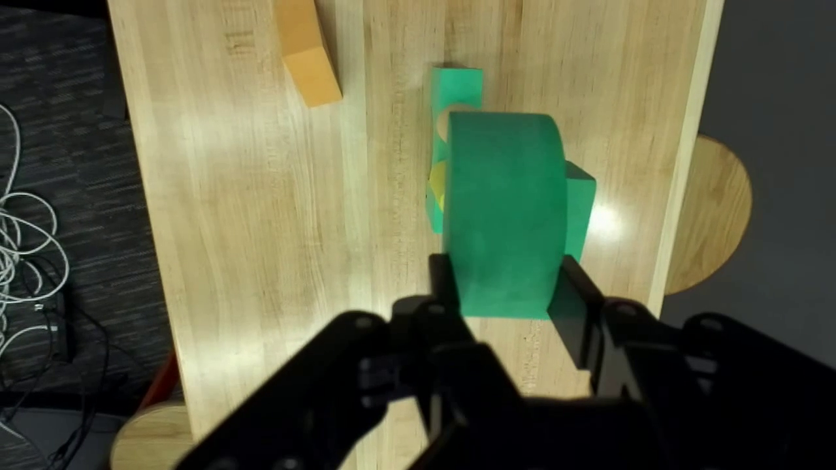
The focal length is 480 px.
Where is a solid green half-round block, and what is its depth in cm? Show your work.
Location: (506, 164)
Edge pixels: (502, 316), (508, 113)
Apparent size = √((508 − 502)² + (316 − 113)²) = 203 px
True size ≈ 7.4 cm
Depth = focal length × true size / apparent size = 480 × 7.4 / 203 = 17.5 cm
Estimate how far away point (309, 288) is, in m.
0.568
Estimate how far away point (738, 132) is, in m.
0.999
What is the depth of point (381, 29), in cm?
47.9
